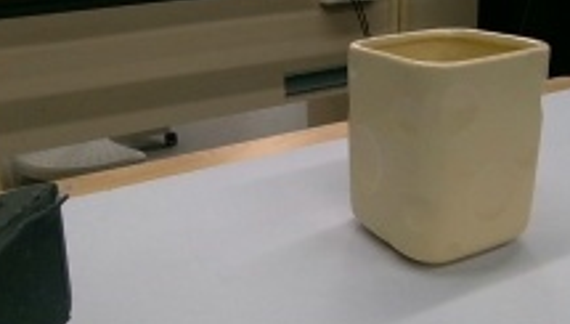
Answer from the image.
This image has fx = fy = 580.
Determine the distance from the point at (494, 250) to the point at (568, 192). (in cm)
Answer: Estimated: 10.0 cm.
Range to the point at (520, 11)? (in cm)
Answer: About 128.6 cm from the camera.
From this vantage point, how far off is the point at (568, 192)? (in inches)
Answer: Looks like 15.1 in.
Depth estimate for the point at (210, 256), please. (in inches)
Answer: Around 13.0 in.
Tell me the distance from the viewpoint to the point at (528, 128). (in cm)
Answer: Depth: 29.2 cm.
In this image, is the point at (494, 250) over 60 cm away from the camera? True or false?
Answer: False
